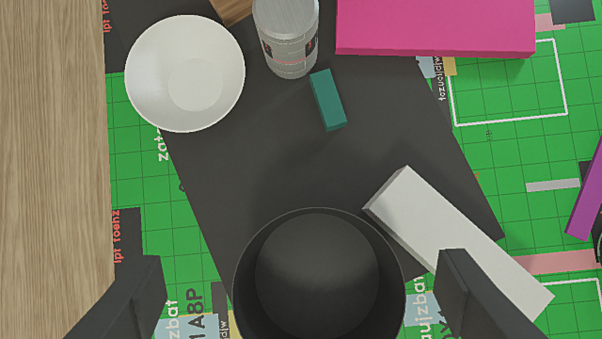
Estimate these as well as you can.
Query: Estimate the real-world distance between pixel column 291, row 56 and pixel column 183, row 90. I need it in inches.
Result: 6
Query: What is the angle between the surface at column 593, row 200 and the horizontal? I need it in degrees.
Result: 0
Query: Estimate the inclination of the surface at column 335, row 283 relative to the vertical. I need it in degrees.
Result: 90
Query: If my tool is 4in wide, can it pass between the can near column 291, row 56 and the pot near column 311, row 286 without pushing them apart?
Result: Yep.
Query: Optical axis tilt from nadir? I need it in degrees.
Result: 7
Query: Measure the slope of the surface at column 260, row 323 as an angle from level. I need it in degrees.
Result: 87
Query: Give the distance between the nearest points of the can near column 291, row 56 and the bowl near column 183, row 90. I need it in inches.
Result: 1
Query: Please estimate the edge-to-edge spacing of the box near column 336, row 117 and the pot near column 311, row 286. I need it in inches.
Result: 4
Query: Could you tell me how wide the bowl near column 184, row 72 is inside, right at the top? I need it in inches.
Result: 5
